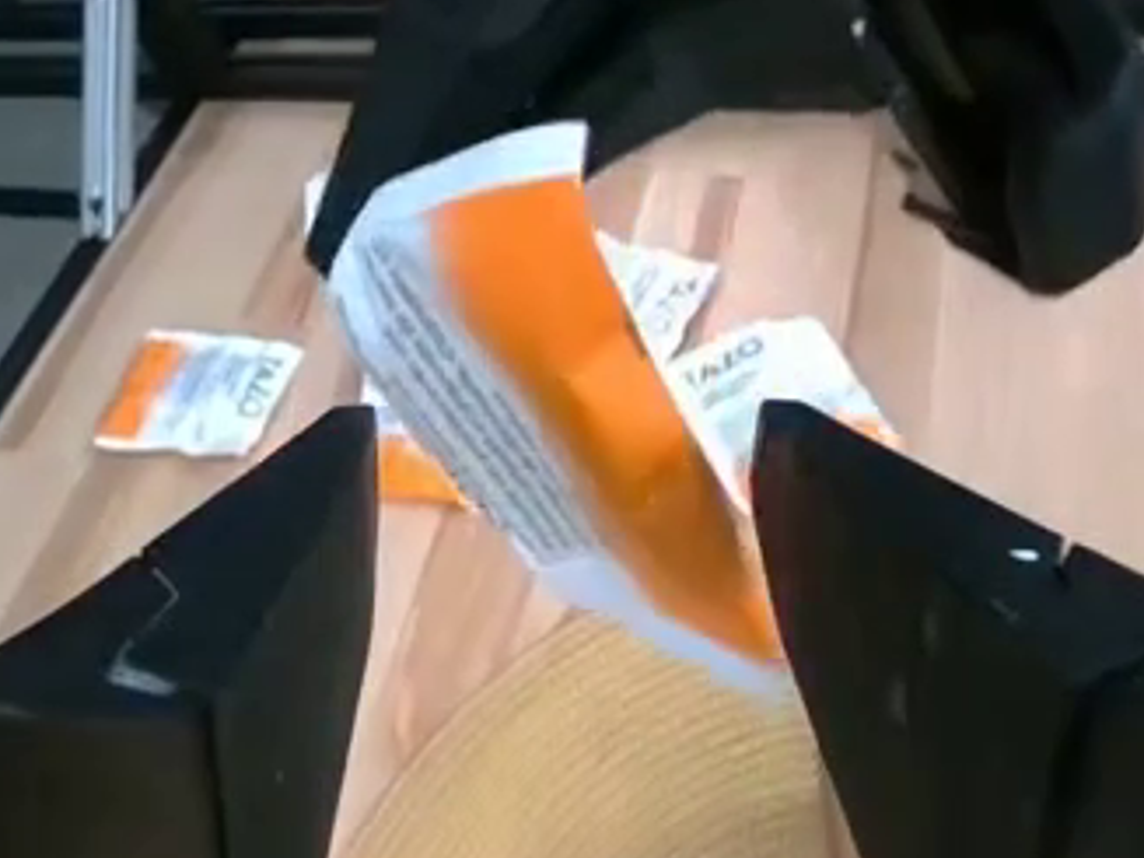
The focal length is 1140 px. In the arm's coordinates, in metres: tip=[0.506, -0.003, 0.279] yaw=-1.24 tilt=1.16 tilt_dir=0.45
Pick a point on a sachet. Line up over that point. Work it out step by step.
Sachet: pixel (540, 400)
Where the gripper would land: (600, 492)
Gap right in the image ≈ -0.005 m
Gap up in the image ≈ 0.007 m
Image right, in the arm's axes = (cos(yaw), sin(yaw)) = (cos(-1.24), sin(-1.24)) = (0.325, -0.946)
Image up, in the arm's axes = (-sin(yaw), cos(yaw)) = (0.946, 0.325)
Move = gap right × image right + gap up × image up = -0.005 × (0.325, -0.946) + 0.007 × (0.946, 0.325) = (0.005, 0.007) m
Target = tip + move = (0.506, -0.003) + (0.005, 0.007) = (0.511, 0.004) m
Length of the move = √(0.005² + 0.007²) = 0.009 m
Lined up to begin with (within 0.02 m)? 0.009 < 0.02, so yes
